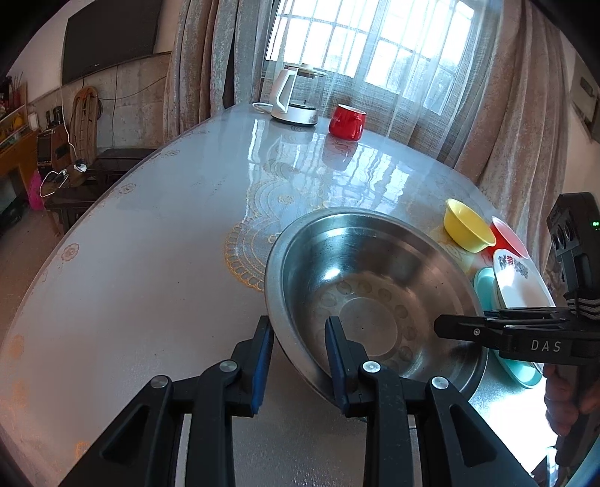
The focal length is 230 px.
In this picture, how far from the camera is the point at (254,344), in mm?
around 94 mm

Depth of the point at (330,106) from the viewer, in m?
around 0.897 m

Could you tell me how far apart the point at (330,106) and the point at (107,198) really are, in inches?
around 40.1 in

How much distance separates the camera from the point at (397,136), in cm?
around 92.0 cm

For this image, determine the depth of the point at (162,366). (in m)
around 0.121 m

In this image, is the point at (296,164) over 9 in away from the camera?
yes

